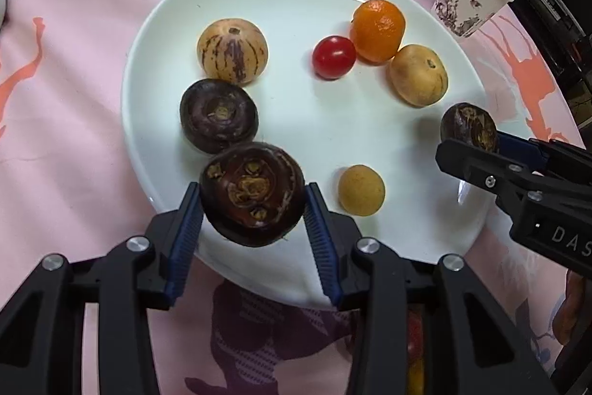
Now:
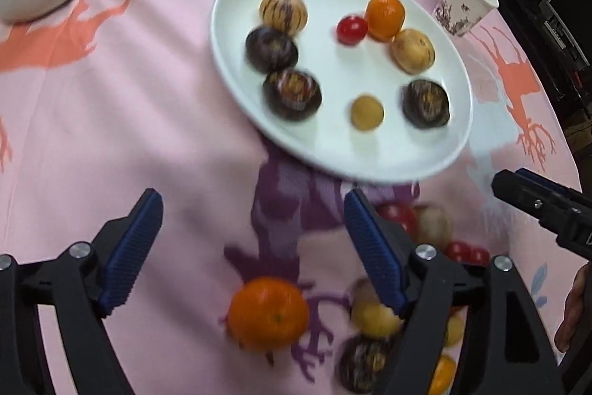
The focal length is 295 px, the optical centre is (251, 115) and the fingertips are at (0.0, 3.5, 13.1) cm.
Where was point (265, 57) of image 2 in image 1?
[207, 133]
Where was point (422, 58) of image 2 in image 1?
[433, 87]
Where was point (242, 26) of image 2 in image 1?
[177, 75]
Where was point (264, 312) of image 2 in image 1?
out of view
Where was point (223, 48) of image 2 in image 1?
[146, 121]
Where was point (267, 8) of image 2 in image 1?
[207, 52]
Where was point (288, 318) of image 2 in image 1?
out of view
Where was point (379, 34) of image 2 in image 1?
[371, 57]
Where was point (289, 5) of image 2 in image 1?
[238, 42]
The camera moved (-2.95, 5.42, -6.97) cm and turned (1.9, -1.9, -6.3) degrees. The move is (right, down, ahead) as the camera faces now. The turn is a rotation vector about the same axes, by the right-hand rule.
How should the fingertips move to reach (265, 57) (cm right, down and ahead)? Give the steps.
Same point in image 1: (207, 133)
Lens distortion: small
Without the rotation = (207, 133) rotated by (-1.9, 1.9, 6.3) degrees = (215, 138)
Disparity in y = 138 − 57 = 81 px
Pixels from centre = 138 − 115 = 23 px
Depth = (focal length × move down − pixels from centre × move ahead) ÷ disparity = (295 × 5.42 − 23 × (-6.97)) ÷ 81 = (1598.9 − (-160.31)) ÷ 81 = 1759.21 ÷ 81 = 21.7 cm
Right of the camera = (x − centre x) × depth ÷ focal length = (265 − 251) × 21.7 ÷ 295 = 1.0 cm
Down from the camera = (y − centre y) × depth ÷ focal length = (57 − 115) × 21.7 ÷ 295 = -4.3 cm
Offset = (right, down, depth) − fingertips = (1.0, -4.3, 21.7) − (0.0, 3.5, 13.1) = (1.0, -7.8, 8.6) cm
If I closed now, would that point be between the fingertips? no
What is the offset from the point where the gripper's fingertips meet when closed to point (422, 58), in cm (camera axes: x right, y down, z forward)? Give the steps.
Same point in image 1: (433, 87)
Lens distortion: too large to triangulate
Depth by eye ≈ 24.0 cm
Right of the camera ≈ 16.0 cm
Down from the camera ≈ -5.3 cm
Offset = (right, down, depth) − fingertips = (16.0, -5.3, 24.0) − (0.0, 3.5, 13.1) = (16.0, -8.8, 10.9) cm
If I closed now, would that point be between the fingertips? no
